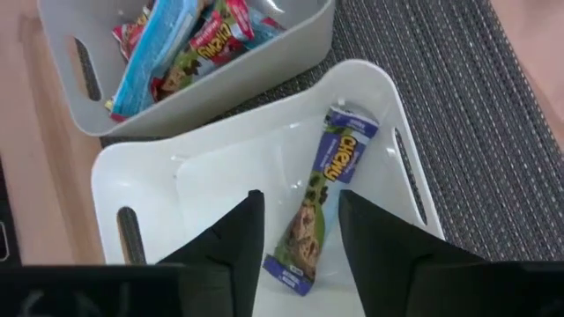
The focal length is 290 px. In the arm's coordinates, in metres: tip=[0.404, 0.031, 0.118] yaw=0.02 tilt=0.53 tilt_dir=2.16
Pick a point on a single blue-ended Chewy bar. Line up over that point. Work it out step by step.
Single blue-ended Chewy bar: at (328, 176)
Going straight down, the gripper lands at: (341, 192)
Gap right in the picture ~ -0.006 m
Gap up in the picture ~ 0.012 m
Picture right, in the arm's axes = (cos(yaw), sin(yaw)) = (cos(0.02), sin(0.02)) = (1.000, 0.020)
Picture up, in the arm's axes = (-sin(yaw), cos(yaw)) = (-0.020, 1.000)
Move = gap right * picture right + gap up * picture up = -0.006 * (1.000, 0.020) + 0.012 * (-0.020, 1.000) = (-0.006, 0.012) m
Goal = tip + move = (0.404, 0.031) + (-0.006, 0.012) = (0.398, 0.043) m
Length of the move = sqrt((-0.006)**2 + 0.012**2) = 0.013 m
Lined up to begin with (within 0.02 m)? 0.013 < 0.02, so yes
